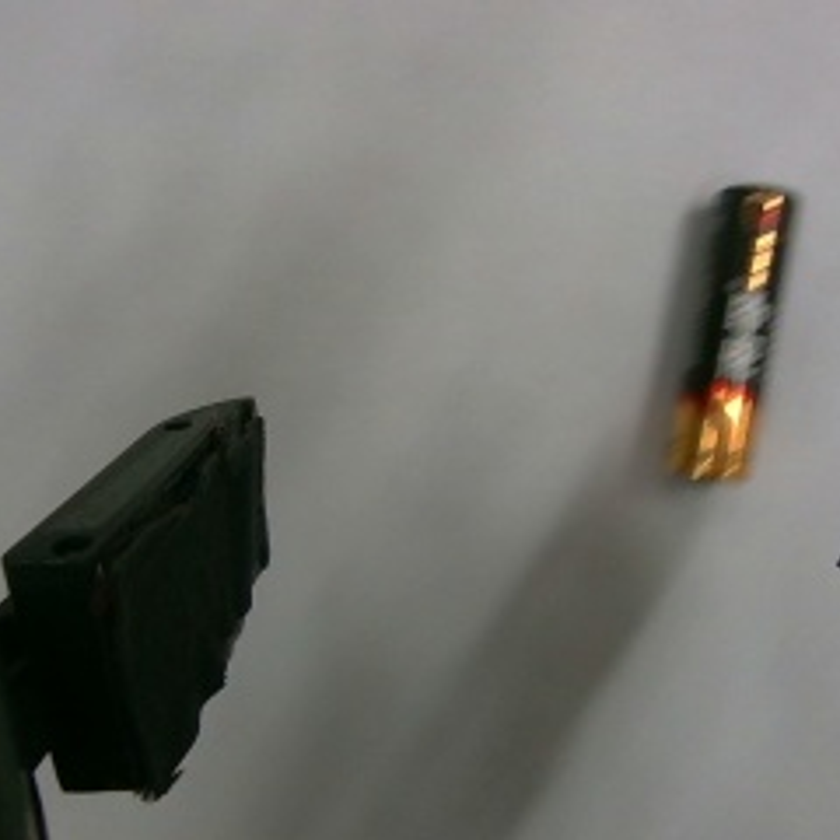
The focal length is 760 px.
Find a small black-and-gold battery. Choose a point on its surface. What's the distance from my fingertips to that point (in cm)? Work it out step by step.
Where the fingertips would meet: pixel (554, 471), depth ≈ 11.4 cm
Small black-and-gold battery: pixel (733, 330), depth ≈ 13.0 cm
Forward = object depth - fingertip depth = 13.0 - 11.4 = 1.6 cm
Right of the fingertips ≈ 3.2 cm
Down from the fingertips ≈ -2.3 cm
Distance = √(forward² + right² + down²) = √(1.6² + 3.2² + (-2.3)²) = 4.3 cm
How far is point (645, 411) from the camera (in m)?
0.137
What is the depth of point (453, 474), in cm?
13.6
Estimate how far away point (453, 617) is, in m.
0.137
